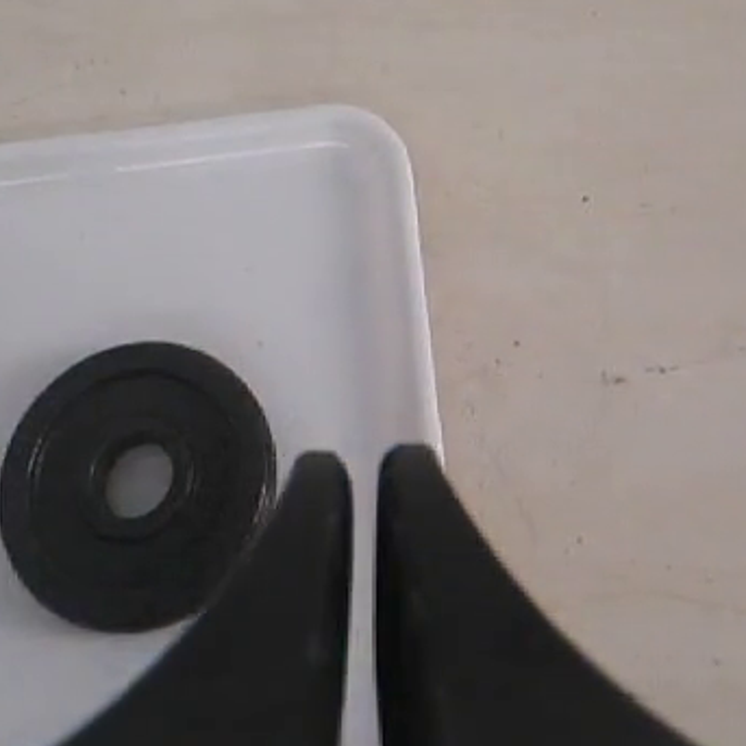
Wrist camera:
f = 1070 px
how far to the white tray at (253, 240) from the fingertips 29 centimeters
